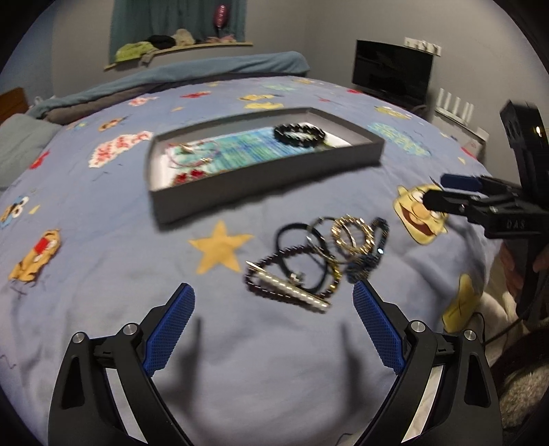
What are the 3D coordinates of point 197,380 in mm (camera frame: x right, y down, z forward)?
(-49, 98, 101)

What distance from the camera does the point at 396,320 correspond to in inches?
2.80

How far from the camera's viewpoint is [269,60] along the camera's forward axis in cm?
100.8

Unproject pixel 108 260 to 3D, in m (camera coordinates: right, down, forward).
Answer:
(-0.146, 0.029, 0.142)

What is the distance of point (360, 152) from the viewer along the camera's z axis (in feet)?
0.774

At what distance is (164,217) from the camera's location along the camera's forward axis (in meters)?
0.171

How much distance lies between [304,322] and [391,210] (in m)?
0.157

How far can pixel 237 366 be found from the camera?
11.2cm

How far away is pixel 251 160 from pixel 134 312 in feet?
0.712

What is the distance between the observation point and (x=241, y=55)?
1776 mm

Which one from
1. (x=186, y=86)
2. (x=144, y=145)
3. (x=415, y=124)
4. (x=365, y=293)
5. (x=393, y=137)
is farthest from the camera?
(x=186, y=86)

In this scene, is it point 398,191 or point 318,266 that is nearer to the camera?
point 318,266

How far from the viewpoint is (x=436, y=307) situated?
0.138 m

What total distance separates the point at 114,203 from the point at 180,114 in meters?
0.381

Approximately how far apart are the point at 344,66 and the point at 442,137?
170.4cm

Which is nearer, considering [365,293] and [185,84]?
[365,293]

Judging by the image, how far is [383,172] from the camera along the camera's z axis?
0.839 ft

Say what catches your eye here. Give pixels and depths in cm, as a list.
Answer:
- blue cartoon bedspread [103,274]: 13.1 cm
- grey tray [267,174]: 19.6 cm
